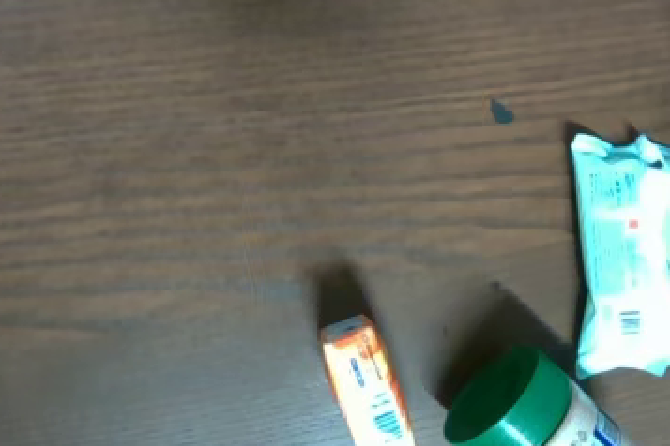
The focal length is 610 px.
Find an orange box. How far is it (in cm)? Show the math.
Pixel: (372, 407)
Edge pixels: (342, 412), (400, 391)
Apparent size = sqrt((400 - 342)^2 + (412 - 391)^2) = 62 px
Actual size ≈ 2.8 cm
Distance = focal length * actual size / apparent size = 610 * 2.8 / 62 = 27.5 cm
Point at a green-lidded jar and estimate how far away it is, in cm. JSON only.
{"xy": [541, 437], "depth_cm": 27.8}
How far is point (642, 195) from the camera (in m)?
0.328
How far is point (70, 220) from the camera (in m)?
0.307
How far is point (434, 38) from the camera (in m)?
0.332
